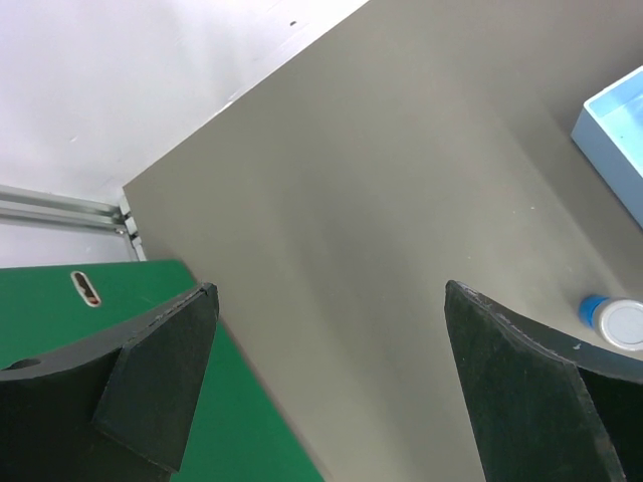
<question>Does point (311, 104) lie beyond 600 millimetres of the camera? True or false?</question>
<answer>false</answer>
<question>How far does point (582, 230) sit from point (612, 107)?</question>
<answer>9.7 centimetres</answer>
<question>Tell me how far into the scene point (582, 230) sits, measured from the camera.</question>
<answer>30.9 centimetres</answer>
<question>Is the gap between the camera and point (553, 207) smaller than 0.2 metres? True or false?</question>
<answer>false</answer>
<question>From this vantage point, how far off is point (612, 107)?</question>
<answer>30.1 centimetres</answer>
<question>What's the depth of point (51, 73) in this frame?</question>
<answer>31.4 centimetres</answer>
